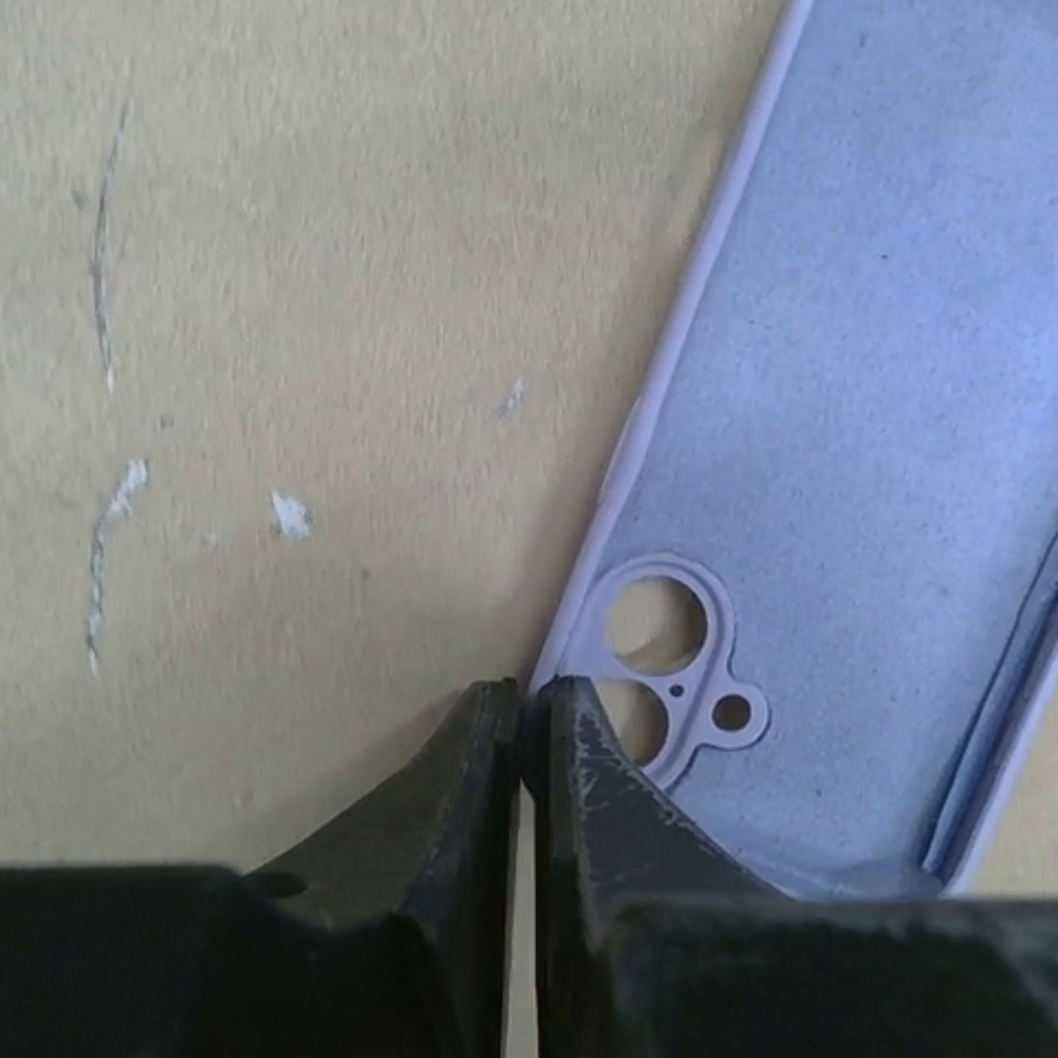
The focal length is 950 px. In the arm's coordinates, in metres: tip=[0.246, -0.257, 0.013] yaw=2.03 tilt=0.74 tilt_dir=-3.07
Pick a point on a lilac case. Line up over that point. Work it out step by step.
Lilac case: pixel (878, 457)
Going straight down, the gripper lands at: (526, 688)
Offset right in the image ≈ 0.062 m
Offset up in the image ≈ 0.036 m
Image right, in the arm's axes = (cos(yaw), sin(yaw)) = (cos(2.03), sin(2.03)) = (-0.443, 0.896)
Image up, in the arm's axes = (-sin(yaw), cos(yaw)) = (-0.896, -0.443)
Move = offset right × image right + offset up × image up = 0.062 × (-0.443, 0.896) + 0.036 × (-0.896, -0.443) = (-0.060, 0.040) m
New position = tip + move = (0.246, -0.257) + (-0.060, 0.040) = (0.186, -0.217) m
Length of the move = √((-0.060)² + 0.040²) = 0.072 m
Lined up before the move (within 0.02 m)? 0.072 ≥ 0.02, so no
